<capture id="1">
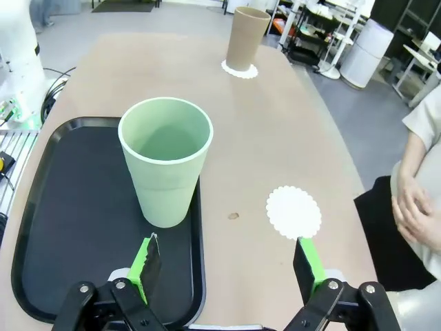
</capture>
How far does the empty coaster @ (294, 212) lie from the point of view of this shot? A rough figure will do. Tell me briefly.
The empty coaster @ (294, 212) sits about 39 centimetres away.
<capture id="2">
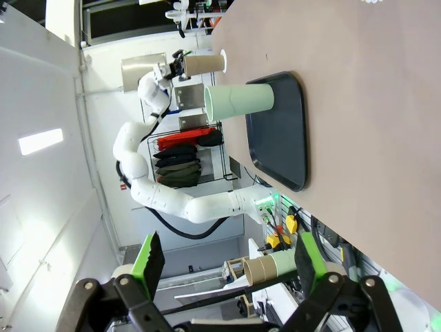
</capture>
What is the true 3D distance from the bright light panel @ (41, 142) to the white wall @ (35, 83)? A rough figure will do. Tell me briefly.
Approximately 68 centimetres.
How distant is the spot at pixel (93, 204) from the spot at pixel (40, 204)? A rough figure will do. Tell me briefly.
It comes to 164 centimetres.
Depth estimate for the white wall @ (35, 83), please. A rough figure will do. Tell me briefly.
209 centimetres or so.
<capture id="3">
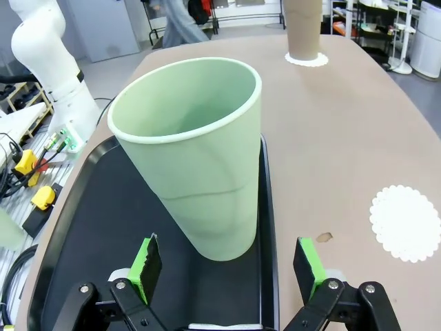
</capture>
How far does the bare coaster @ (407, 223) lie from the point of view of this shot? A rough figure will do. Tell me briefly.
It's about 21 centimetres away.
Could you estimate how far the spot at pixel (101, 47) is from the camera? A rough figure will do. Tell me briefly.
319 centimetres or so.
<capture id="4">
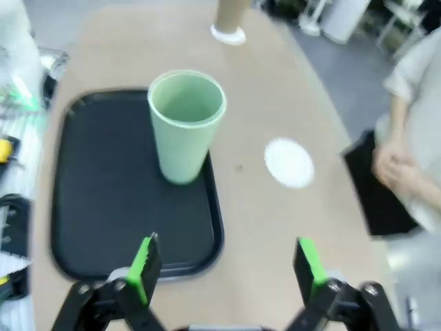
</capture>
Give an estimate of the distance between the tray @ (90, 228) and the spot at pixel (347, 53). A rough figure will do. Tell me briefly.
Around 309 centimetres.
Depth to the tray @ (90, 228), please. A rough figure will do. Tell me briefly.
The camera is 33 centimetres from the tray @ (90, 228).
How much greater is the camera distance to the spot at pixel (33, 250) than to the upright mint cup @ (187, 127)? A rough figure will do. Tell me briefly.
I'd say 4 centimetres.
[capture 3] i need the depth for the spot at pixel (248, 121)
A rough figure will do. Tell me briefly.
Roughly 11 centimetres.
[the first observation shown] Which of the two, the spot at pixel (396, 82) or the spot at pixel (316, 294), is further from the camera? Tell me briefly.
The spot at pixel (396, 82) is the more distant one.
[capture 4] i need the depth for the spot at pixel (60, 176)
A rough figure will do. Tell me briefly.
I'd estimate 35 centimetres.
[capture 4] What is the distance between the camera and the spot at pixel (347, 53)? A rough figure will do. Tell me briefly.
About 244 centimetres from the camera.
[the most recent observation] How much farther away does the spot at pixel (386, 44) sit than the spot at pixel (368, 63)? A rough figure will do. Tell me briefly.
The spot at pixel (386, 44) is farther by 54 centimetres.
